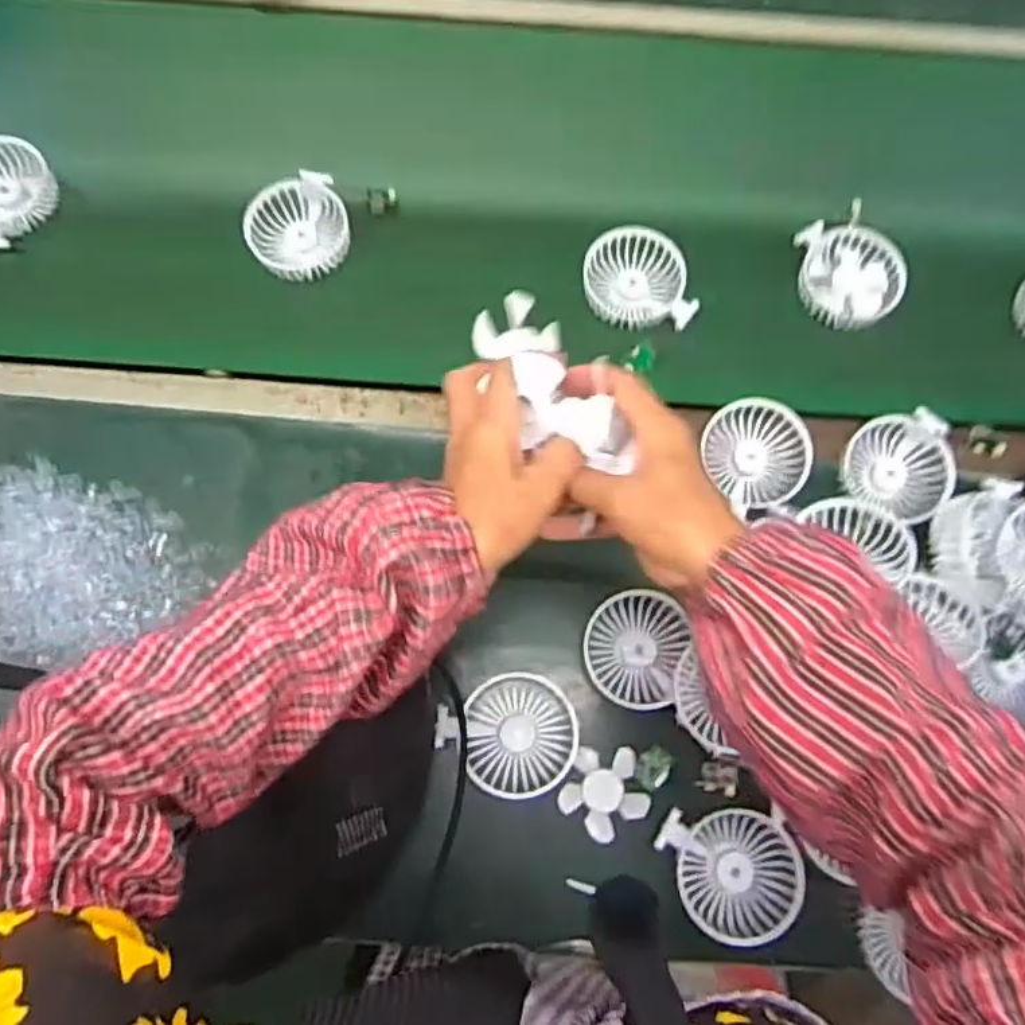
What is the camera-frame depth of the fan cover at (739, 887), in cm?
57.9
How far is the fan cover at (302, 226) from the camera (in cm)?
72.7
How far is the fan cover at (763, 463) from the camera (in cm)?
66.6
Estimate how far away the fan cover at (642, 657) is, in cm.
62.8
